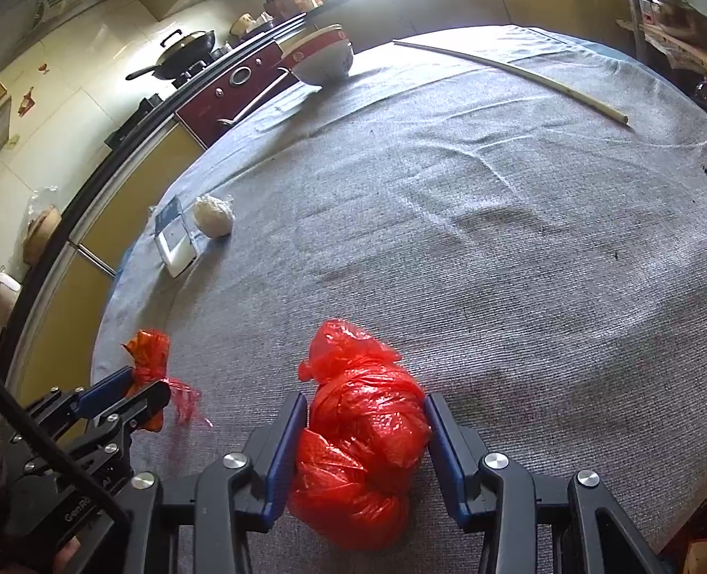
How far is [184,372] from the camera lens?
0.739ft

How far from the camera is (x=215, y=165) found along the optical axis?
0.52m

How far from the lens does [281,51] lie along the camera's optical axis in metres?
1.00

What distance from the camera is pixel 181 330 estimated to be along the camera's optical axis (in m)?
0.26

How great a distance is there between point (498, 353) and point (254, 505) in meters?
0.11

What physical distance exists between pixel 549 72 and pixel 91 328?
884mm

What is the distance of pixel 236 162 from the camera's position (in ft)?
1.49

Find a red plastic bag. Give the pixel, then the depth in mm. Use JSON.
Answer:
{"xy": [361, 443], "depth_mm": 85}

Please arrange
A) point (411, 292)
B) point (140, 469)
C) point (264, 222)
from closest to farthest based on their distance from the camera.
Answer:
1. point (411, 292)
2. point (140, 469)
3. point (264, 222)

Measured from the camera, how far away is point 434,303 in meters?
0.16

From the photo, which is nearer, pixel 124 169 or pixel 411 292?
pixel 411 292

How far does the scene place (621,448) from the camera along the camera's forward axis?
0.08 m

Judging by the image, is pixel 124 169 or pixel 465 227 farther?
pixel 124 169

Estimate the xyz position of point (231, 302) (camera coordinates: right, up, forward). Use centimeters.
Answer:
(-9.7, -1.1, 24.3)

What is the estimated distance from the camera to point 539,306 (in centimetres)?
13.0

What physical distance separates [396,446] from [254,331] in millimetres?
152

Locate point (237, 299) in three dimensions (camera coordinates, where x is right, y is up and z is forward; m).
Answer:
(-0.092, -0.009, 0.242)

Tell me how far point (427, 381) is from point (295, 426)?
0.229 feet
